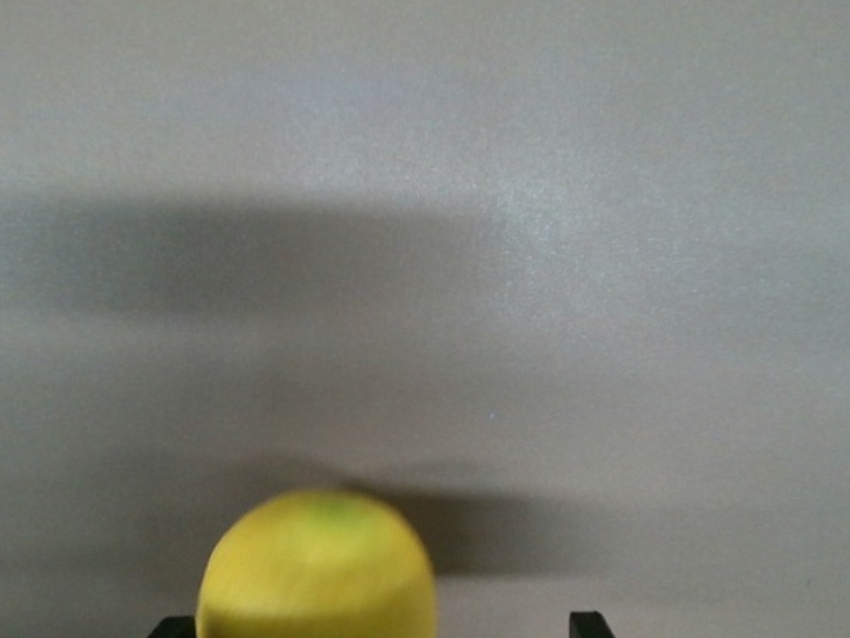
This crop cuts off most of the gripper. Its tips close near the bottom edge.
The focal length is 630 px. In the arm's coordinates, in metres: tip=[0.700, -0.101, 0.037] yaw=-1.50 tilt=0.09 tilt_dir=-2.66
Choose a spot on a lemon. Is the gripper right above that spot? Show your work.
Lemon: at (315, 622)
Spot straight below the gripper: (384, 622)
Offset right in the image: about -0.015 m
Offset up in the image: about 0.015 m
Image right, in the arm's axes = (cos(yaw), sin(yaw)) = (cos(-1.50), sin(-1.50)) = (0.071, -0.997)
Image up, in the arm's axes = (-sin(yaw), cos(yaw)) = (0.997, 0.071)
Move = offset right * image right + offset up * image up = -0.015 * (0.071, -0.997) + 0.015 * (0.997, 0.071) = (0.014, 0.016) m
Goal = tip + move = (0.700, -0.101) + (0.014, 0.016) = (0.714, -0.085) m
Distance to move = sqrt(0.014^2 + 0.016^2) = 0.021 m
Lined up (within 0.02 m)? 0.021 >= 0.02, so no
